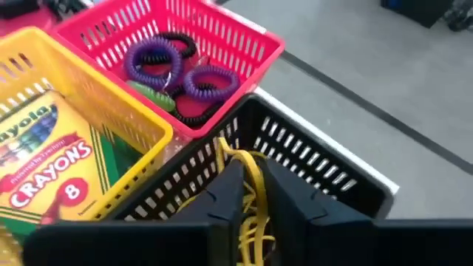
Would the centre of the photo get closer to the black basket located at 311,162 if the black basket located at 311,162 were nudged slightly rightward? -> No.
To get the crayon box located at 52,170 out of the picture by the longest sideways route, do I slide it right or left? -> Right.
